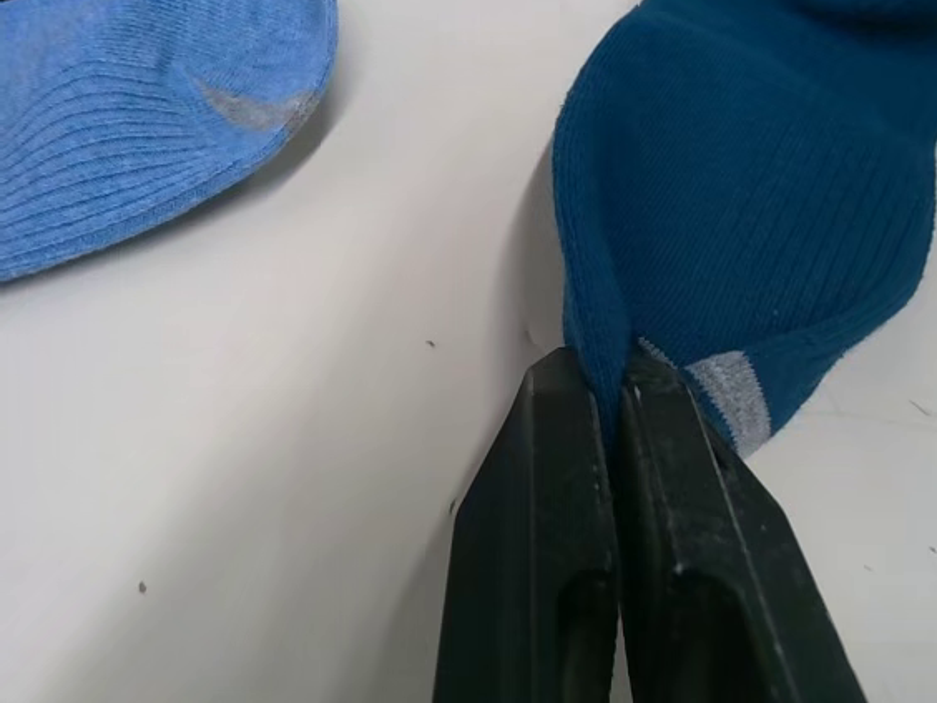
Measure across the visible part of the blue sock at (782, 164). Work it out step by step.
Actual size ≈ 7.5 cm
Endpoints: (575, 83), (932, 223)
Size in pixels = √((932 - 575)² + (223 - 83)²) = 383 px
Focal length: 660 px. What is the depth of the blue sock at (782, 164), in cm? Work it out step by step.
Depth = focal length × actual size / size in pixels = 660 × 7.5 / 383 = 12.9 cm
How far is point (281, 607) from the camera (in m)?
0.089
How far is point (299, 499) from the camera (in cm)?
9.8
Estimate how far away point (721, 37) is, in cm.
15.3
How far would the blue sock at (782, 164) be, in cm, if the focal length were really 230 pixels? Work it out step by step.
Depth = focal length × actual size / size in pixels = 230 × 7.5 / 383 = 4.5 cm
